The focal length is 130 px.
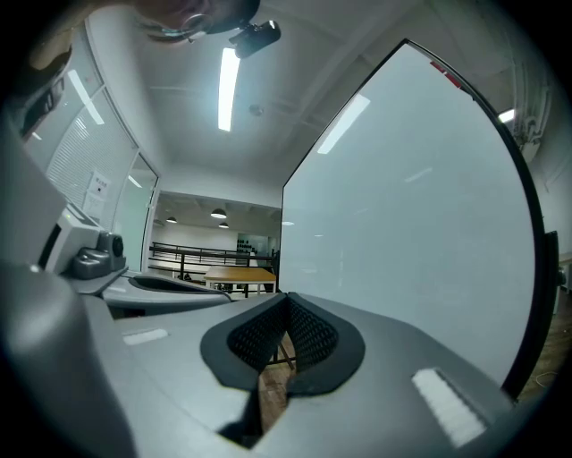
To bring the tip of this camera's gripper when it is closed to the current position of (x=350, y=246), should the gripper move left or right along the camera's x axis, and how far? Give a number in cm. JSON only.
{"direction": "right", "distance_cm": 19.9}

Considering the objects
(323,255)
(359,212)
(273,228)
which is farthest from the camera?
(273,228)

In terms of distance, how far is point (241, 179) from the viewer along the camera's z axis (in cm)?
282.7

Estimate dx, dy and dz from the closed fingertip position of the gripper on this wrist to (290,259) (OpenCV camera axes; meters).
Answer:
(0.027, 0.155, 0.742)

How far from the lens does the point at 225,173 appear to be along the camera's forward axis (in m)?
2.705

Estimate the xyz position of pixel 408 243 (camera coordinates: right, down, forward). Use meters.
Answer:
(0.248, 0.033, 0.221)

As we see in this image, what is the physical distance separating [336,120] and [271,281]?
5.742 feet

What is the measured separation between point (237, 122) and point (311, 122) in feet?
4.270

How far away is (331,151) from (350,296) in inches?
21.68

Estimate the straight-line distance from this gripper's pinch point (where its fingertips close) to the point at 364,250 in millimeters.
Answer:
315

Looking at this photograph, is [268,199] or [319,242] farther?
[268,199]

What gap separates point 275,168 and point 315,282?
9.948 feet

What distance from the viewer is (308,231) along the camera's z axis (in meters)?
0.662

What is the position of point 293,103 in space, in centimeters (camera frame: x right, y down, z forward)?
(9.3, -198.4, 170.4)

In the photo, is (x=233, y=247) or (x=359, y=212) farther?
(x=233, y=247)

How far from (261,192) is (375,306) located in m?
2.966

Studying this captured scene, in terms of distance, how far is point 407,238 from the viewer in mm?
226

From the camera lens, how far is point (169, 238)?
149.83 inches

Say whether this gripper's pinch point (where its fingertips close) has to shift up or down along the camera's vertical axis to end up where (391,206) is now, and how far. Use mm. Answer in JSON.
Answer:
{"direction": "up", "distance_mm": 102}

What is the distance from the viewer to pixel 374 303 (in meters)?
0.275

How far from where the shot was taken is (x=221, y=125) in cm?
162.4

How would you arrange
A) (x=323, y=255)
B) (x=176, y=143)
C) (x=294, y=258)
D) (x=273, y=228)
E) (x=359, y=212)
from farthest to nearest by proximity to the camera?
(x=273, y=228), (x=176, y=143), (x=294, y=258), (x=323, y=255), (x=359, y=212)

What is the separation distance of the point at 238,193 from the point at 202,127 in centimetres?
145.9

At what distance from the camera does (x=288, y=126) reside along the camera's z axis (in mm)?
2096

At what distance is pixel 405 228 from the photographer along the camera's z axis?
0.232m

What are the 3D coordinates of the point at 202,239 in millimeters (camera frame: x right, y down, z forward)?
(-3013, 418, 4293)

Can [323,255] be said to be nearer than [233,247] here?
Yes
